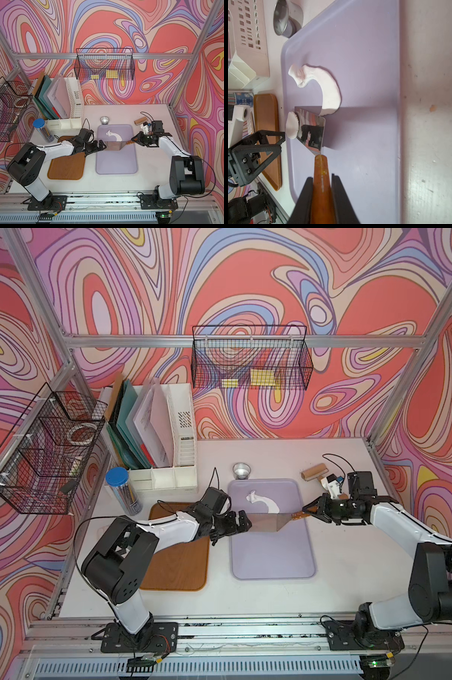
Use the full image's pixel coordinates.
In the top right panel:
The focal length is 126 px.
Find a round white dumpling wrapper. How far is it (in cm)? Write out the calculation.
Pixel: (292, 126)
Edge pixels: (291, 138), (293, 111)
Size in the image = √((293 - 291)² + (138 - 111)²) = 27 px
Actual size ≈ 6.3 cm
Depth = focal length × actual size / size in the image = 126 × 6.3 / 27 = 29.4 cm
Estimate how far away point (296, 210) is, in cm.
5.8
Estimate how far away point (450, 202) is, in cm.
12.0
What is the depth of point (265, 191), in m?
0.537
